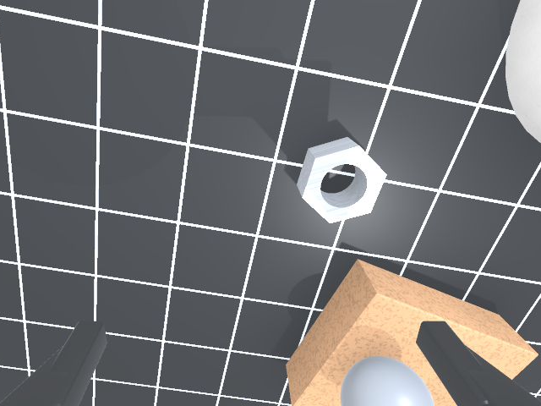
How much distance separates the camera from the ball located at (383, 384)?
Roughly 14.7 cm
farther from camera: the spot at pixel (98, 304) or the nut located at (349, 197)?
The spot at pixel (98, 304)
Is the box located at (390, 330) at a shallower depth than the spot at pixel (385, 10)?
No
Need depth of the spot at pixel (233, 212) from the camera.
Roughly 16.8 cm
